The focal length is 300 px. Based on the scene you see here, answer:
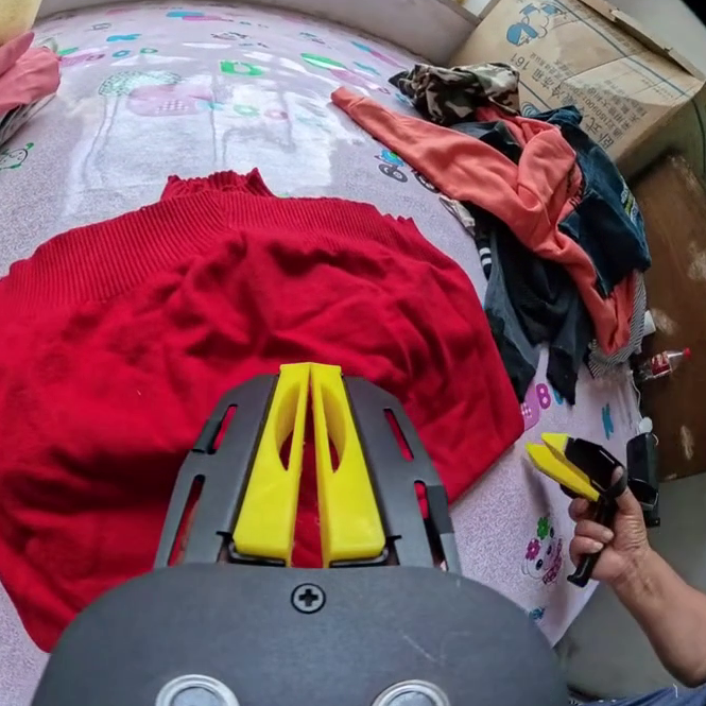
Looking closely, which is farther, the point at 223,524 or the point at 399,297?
the point at 399,297

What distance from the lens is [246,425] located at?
0.285ft

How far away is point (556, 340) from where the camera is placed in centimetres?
49.0

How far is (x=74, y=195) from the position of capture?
204mm

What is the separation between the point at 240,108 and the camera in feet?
1.22

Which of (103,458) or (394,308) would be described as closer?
(103,458)

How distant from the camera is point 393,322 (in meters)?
0.26

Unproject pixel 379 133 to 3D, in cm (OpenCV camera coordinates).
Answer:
(6.7, -41.9, 49.1)

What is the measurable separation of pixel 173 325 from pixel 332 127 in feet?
1.57

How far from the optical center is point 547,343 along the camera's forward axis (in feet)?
1.64

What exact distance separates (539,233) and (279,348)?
52.8cm

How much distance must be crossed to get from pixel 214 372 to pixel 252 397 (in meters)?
0.10

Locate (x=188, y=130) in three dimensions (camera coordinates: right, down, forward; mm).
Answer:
(-210, -316, 306)

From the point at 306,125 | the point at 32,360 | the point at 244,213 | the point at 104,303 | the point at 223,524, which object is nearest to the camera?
the point at 223,524

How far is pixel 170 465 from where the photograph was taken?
147 millimetres

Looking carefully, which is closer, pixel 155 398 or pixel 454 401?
pixel 155 398

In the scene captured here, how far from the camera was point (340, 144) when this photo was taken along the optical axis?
17.04 inches

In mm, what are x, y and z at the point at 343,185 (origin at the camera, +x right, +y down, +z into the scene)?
(-6, -237, 389)

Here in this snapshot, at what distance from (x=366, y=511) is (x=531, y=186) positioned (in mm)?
639

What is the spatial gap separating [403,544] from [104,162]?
1.452 feet

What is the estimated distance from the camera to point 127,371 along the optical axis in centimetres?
15.4

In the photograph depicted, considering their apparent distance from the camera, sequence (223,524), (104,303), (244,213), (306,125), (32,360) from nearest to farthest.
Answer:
(223,524) → (32,360) → (104,303) → (244,213) → (306,125)

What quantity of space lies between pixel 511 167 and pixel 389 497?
697mm
